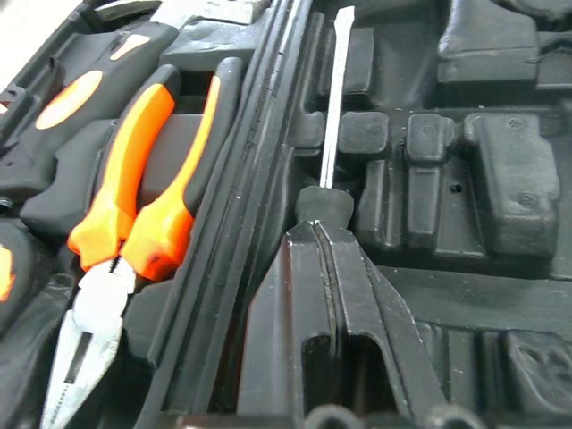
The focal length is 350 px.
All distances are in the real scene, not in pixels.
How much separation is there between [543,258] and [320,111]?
8.9 cm

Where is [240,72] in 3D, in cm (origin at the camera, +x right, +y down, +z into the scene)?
(-1.8, -5.9, 14.4)

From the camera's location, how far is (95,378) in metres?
0.095

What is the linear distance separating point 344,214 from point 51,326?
0.312 ft

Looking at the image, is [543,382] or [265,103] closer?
[543,382]

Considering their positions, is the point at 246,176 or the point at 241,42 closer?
the point at 246,176

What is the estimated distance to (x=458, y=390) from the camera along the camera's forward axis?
0.084 meters

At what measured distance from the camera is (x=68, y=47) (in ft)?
0.627

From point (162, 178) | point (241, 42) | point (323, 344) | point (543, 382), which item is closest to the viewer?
point (323, 344)

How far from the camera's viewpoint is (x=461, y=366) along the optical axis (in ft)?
0.286

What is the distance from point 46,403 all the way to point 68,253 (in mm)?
50

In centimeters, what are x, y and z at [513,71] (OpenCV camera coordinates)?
(8.3, -5.3, 12.7)

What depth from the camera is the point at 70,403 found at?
0.307ft

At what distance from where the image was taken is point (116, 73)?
0.527 ft

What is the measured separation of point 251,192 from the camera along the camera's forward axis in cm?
11.1

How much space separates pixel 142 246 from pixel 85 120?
7.5 centimetres

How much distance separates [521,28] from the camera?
131mm

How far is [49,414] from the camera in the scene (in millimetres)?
94

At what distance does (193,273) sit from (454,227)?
0.077 m

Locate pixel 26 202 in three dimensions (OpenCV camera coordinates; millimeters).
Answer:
(-100, -5, 135)

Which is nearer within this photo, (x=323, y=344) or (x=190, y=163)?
(x=323, y=344)

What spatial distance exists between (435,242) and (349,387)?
57mm

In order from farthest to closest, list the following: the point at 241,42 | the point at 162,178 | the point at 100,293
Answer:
the point at 241,42 → the point at 162,178 → the point at 100,293
